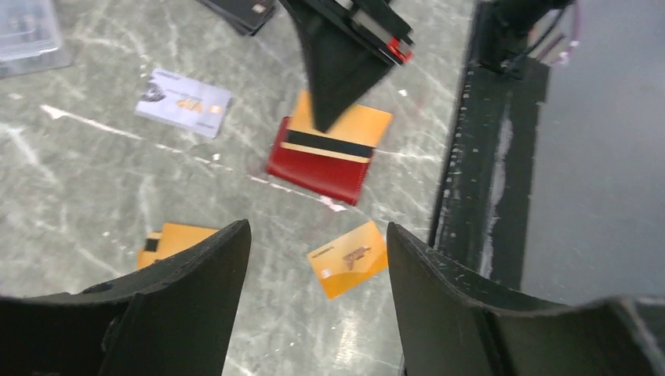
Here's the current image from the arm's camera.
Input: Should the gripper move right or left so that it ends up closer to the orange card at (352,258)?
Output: Right
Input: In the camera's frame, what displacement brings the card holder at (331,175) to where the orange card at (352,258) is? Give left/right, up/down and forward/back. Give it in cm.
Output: 2.3 cm right / 9.0 cm down / 0.1 cm forward
